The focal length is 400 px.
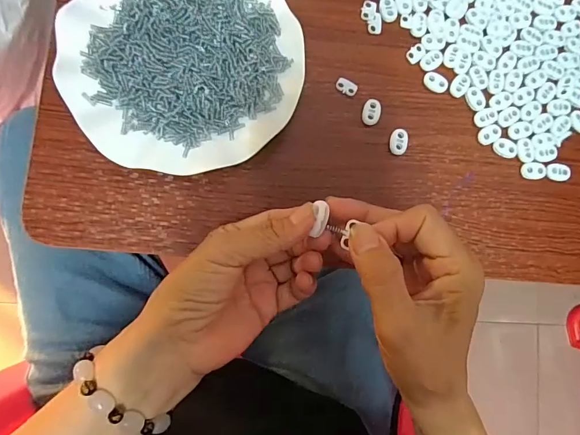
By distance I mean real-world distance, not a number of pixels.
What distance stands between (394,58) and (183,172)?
21.1 centimetres

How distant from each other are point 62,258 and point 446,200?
1.211 ft

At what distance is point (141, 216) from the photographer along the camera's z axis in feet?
1.10

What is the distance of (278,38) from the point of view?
1.090ft

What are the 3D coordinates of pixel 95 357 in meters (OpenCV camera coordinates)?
(-0.112, 0.081, 0.241)

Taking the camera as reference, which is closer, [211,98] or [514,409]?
[211,98]

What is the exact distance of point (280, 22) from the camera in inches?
13.10

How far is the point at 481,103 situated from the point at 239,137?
0.22 meters

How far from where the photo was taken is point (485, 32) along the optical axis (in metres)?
0.35

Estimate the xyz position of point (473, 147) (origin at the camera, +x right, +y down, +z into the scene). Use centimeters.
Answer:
(16.6, -6.4, 35.0)

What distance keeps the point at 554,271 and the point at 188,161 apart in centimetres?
33.0

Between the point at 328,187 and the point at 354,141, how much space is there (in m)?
0.05

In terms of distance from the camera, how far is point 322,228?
0.24 m

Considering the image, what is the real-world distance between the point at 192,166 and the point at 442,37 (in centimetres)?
25.0

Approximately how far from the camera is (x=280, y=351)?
46.1cm

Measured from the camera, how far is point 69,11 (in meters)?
0.32

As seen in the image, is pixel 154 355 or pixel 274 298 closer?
pixel 154 355

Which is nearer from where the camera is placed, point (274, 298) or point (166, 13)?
point (274, 298)

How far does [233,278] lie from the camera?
23.2 cm

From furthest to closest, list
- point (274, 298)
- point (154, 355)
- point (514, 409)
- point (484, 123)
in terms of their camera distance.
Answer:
point (514, 409), point (484, 123), point (274, 298), point (154, 355)

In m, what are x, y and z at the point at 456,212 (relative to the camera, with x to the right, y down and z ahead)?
(0.149, -0.005, 0.346)

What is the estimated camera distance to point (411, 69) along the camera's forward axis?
1.159 ft

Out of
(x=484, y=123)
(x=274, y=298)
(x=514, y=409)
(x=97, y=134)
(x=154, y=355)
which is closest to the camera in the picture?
(x=154, y=355)
